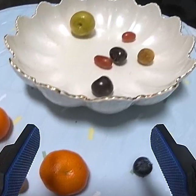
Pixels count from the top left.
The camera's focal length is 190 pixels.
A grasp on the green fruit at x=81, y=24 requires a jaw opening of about 5cm.
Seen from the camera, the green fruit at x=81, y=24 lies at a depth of 33cm.
